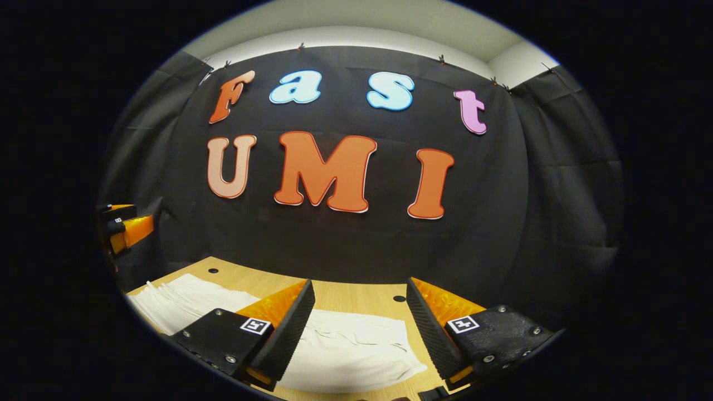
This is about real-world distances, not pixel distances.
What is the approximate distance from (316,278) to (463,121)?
3.545 ft

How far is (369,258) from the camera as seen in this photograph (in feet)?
2.435

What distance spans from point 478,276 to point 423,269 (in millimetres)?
374

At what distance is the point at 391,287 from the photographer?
74.0 centimetres

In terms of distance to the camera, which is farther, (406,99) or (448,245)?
(448,245)

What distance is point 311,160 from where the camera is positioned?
651 millimetres

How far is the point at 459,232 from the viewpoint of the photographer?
28.91 inches

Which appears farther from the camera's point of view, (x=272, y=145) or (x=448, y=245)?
(x=448, y=245)

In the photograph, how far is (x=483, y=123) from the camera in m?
0.643

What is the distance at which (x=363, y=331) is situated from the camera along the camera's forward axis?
1.294ft

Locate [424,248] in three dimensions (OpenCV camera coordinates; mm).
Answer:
(299, 220, 743)

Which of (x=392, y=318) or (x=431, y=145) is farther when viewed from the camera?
(x=431, y=145)

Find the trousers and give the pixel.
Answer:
(351, 351)

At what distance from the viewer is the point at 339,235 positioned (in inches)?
28.21

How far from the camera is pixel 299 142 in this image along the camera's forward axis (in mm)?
635

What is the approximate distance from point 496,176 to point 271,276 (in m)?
1.219

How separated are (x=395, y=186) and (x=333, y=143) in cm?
30.7

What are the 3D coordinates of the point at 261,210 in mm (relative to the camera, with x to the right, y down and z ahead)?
(-404, 28, 673)
